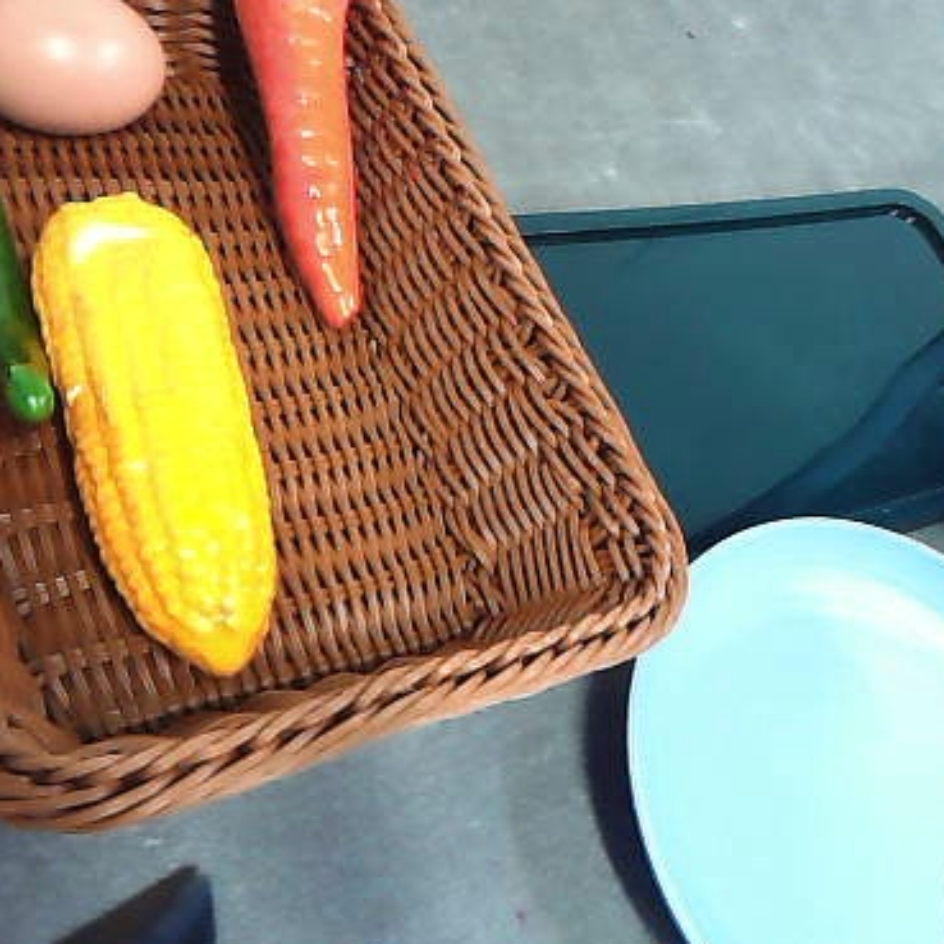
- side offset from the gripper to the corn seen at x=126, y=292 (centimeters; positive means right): -12.1
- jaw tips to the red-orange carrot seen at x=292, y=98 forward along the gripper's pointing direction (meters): 0.299
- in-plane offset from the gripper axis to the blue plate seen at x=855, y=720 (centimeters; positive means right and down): 9.4, 10.9
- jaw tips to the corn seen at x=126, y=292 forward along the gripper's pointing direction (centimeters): 21.0
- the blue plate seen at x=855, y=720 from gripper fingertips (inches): 12.0
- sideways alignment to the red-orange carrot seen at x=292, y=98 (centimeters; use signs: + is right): -9.4
